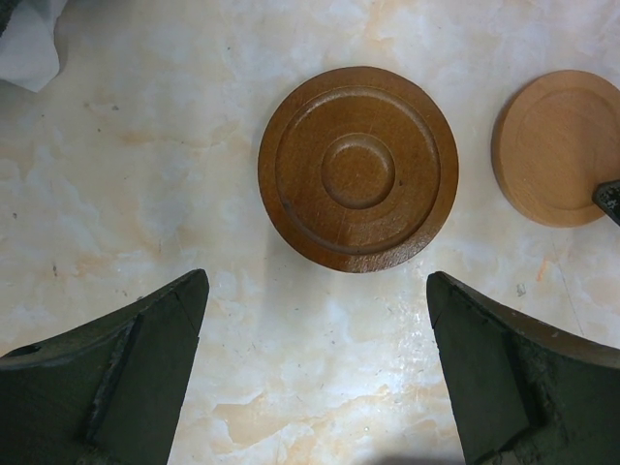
Query: What's the distance to the surface at (x=395, y=243) from the camera position?
Result: Somewhere near 8.2 inches.
Query: Next: the surface at (x=33, y=435) or the surface at (x=250, y=417), which is closer to the camera?
Result: That's the surface at (x=33, y=435).
Query: Need depth of the surface at (x=309, y=158) from the camera.
Result: I'd estimate 7.9 inches.
Query: Along the viewing direction, how far away is the surface at (x=280, y=59)?
Result: 8.0 inches.
